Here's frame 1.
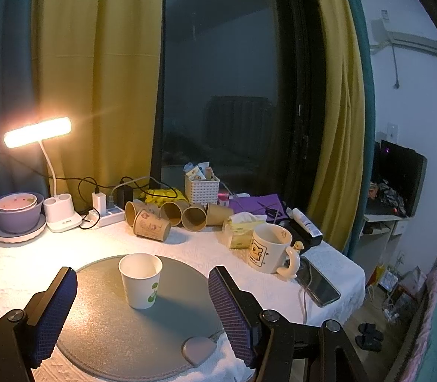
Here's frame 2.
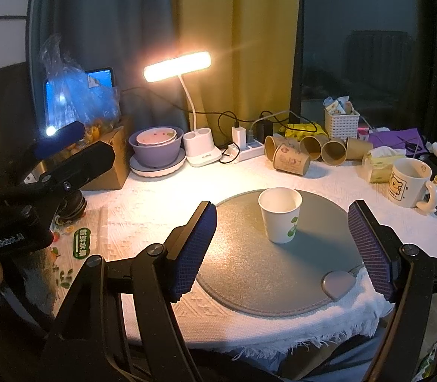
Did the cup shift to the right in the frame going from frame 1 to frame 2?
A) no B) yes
B) yes
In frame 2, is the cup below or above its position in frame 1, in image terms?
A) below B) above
B) above
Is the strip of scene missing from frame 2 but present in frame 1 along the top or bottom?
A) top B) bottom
A) top
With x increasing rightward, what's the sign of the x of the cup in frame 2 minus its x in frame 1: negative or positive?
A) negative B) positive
B) positive
